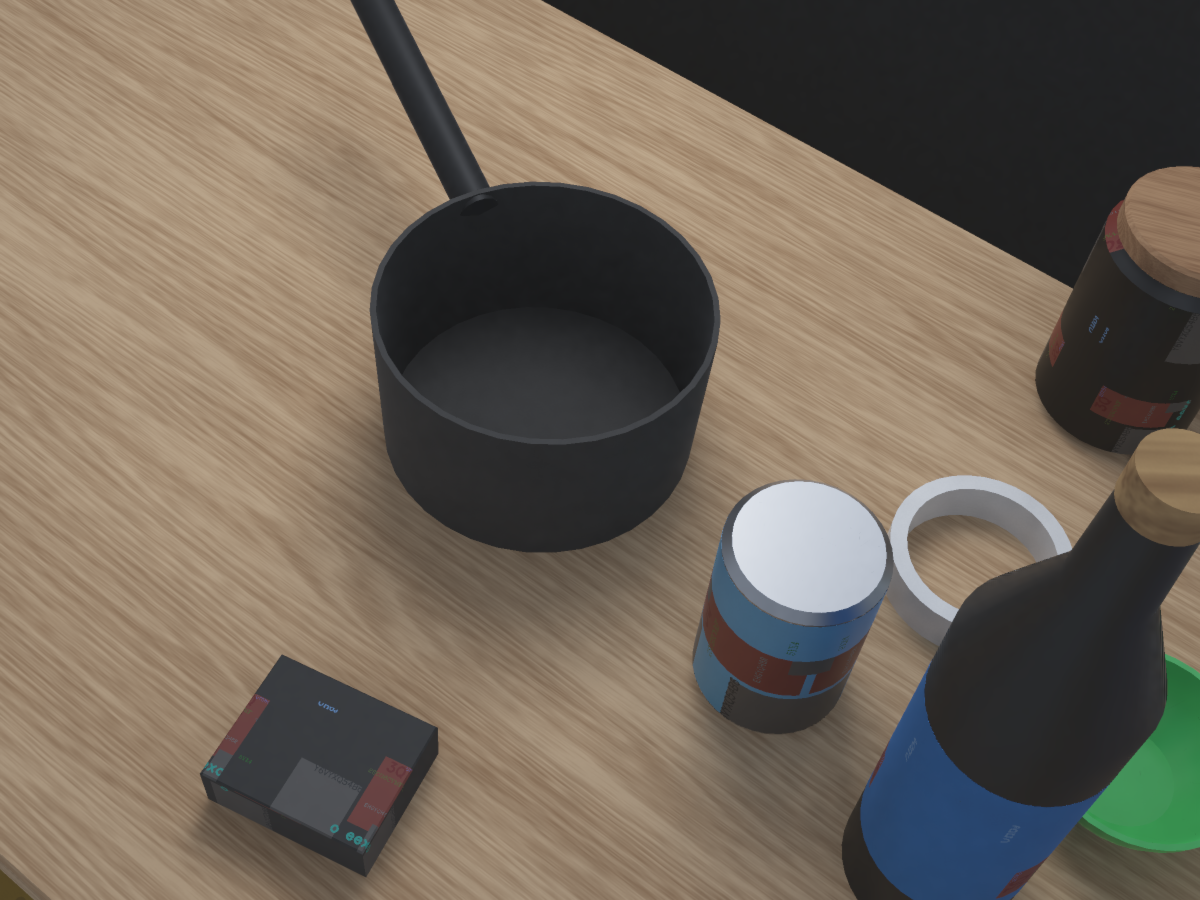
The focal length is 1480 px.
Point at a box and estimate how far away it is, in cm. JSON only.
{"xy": [321, 764], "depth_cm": 64.1}
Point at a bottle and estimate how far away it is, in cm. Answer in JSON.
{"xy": [1032, 699], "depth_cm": 48.6}
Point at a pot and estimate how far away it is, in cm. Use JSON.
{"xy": [532, 342], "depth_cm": 82.3}
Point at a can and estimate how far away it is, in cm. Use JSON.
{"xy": [789, 604], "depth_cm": 61.1}
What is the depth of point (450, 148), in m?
0.772
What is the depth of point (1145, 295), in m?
0.720
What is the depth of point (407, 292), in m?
0.768
